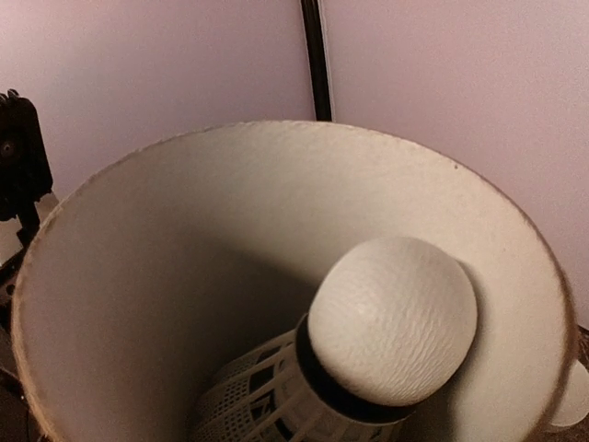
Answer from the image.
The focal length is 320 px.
Does pixel (25, 111) lie farther from the camera than pixel (110, 32)?
1: No 2: Yes

1

Say whether pixel (55, 36) sits closer to the lens than pixel (306, 117) does.
1: Yes 2: No

1

Distance of pixel (433, 48) from the lens?
1: 35 in 2: 19 in

2

Which is more close to camera, pixel (69, 58) or pixel (416, 103)?
1: pixel (416, 103) 2: pixel (69, 58)

2

